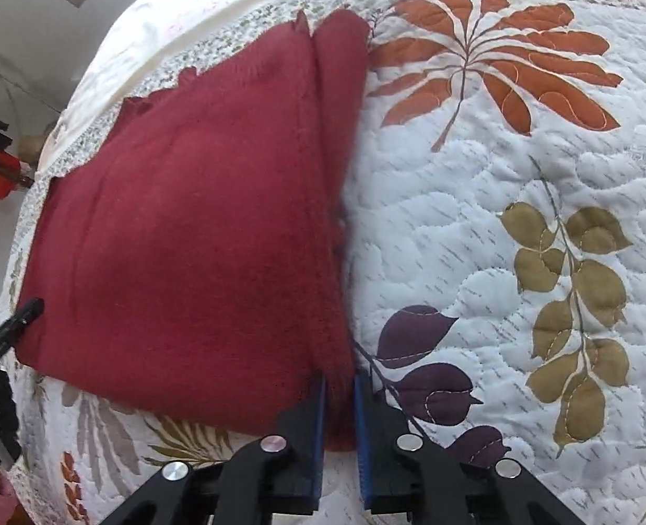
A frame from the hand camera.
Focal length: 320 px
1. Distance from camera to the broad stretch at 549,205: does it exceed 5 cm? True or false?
true
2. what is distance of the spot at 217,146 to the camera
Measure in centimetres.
20.0
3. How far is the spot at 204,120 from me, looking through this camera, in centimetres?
22.9
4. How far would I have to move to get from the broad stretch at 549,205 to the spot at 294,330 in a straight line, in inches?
4.8
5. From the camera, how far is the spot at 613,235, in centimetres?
9.0
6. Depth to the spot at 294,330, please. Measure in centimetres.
13.4
